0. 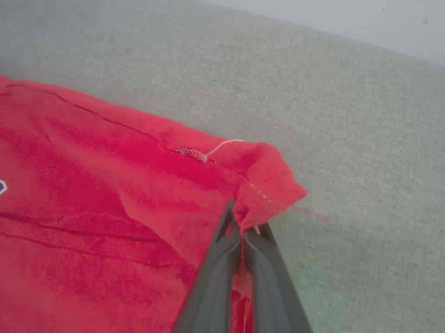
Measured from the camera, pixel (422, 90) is 22 centimetres away.
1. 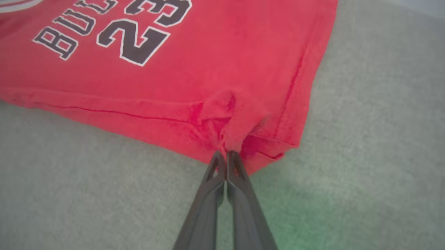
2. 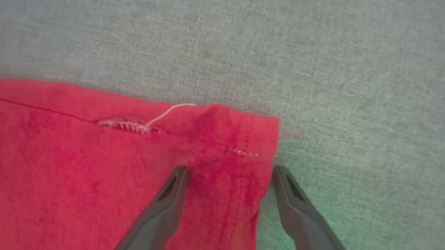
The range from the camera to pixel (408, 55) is 11 centimetres.
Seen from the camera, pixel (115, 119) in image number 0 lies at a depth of 19 centimetres.
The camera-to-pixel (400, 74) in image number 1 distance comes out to 15 centimetres.
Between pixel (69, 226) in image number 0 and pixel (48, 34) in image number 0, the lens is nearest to pixel (69, 226) in image number 0.
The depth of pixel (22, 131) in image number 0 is 20 centimetres.
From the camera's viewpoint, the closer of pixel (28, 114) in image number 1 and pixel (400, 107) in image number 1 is pixel (400, 107) in image number 1.
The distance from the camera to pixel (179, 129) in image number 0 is 18 centimetres.
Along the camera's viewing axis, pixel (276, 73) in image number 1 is 14 centimetres out.
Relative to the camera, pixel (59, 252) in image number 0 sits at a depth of 17 centimetres.
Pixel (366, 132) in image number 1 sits 13 centimetres from the camera.
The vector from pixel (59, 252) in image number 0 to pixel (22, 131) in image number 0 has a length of 11 centimetres.
